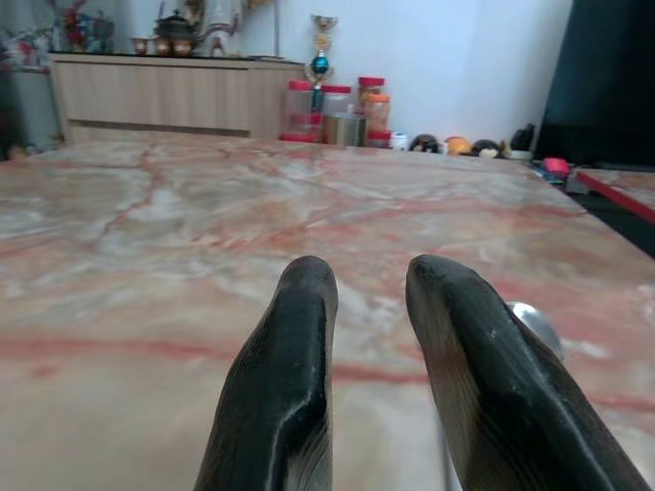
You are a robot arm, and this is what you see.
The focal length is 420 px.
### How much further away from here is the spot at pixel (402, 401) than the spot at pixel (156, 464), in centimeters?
4.2 cm

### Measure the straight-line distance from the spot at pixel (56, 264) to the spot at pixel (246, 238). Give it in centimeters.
16.2 cm

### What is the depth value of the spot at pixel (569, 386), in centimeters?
6.2 cm

